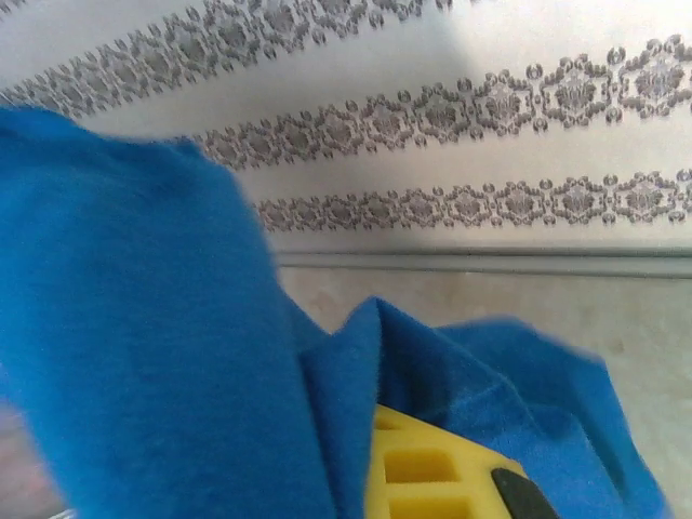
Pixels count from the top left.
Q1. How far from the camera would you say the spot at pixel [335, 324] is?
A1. 58.8 cm

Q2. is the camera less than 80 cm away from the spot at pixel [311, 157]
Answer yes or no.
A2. yes

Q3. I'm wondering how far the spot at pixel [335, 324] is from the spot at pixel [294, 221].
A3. 17.9 cm

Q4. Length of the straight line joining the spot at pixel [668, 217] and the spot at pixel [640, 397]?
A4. 18.7 cm

